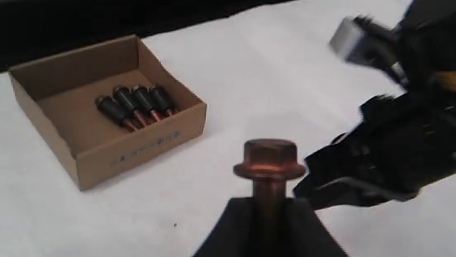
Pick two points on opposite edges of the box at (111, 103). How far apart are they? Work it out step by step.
Real size ≈ 15.3 cm
Opposite edges: (86, 47), (139, 163)
Apparent size = √((139 − 86)² + (163 − 47)²) = 128 px
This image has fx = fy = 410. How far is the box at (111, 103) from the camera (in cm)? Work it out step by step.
Distance from the camera = focal length × real size / apparent size = 410 × 15.3 / 128 = 49.0 cm
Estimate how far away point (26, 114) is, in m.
0.474
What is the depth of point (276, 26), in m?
0.679
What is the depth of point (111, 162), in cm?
41.7
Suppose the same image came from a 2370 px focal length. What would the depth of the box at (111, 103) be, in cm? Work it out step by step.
Distance from the camera = focal length × real size / apparent size = 2370 × 15.3 / 128 = 283.3 cm
